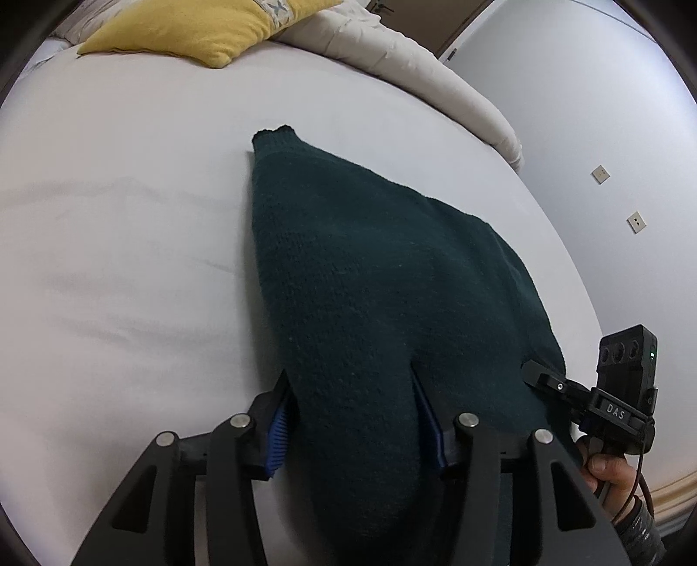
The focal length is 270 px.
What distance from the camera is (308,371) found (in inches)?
3.49

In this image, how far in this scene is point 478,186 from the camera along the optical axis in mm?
388

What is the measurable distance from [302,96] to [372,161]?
0.144 m

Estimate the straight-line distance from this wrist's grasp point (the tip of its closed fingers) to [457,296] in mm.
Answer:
72

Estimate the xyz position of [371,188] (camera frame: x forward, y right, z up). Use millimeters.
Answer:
(157, 13, 70)

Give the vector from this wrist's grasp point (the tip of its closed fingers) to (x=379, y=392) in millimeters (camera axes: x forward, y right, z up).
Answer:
(-42, 11, 2)

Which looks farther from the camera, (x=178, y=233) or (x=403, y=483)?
(x=178, y=233)

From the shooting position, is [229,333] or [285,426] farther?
[229,333]

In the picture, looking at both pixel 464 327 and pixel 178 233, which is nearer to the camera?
pixel 178 233

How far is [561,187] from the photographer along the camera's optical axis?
1.045 m

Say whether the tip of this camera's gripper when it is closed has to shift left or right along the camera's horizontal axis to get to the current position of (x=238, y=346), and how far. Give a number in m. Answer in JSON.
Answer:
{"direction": "left", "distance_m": 0.047}

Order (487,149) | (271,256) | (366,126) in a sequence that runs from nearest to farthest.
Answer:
(271,256), (366,126), (487,149)

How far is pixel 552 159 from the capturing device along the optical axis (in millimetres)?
1069

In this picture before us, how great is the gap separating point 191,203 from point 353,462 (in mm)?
147

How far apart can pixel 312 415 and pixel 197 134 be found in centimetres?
20.3

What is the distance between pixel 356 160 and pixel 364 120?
0.433ft

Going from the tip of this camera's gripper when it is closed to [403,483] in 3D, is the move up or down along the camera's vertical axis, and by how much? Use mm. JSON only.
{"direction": "down", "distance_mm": 30}

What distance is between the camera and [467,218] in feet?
0.641

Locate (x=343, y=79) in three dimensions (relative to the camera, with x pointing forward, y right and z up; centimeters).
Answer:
(38.1, -1.2, 42.3)

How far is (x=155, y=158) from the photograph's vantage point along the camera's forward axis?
0.120 metres

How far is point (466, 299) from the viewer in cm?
14.4

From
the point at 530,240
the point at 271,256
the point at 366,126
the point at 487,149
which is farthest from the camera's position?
the point at 487,149

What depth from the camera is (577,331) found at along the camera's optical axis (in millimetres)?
359

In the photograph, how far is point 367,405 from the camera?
3.37 inches

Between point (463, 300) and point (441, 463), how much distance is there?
0.101 m

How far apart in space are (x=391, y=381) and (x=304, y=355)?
3.3cm

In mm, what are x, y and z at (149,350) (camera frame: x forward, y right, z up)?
(83, -81, -20)
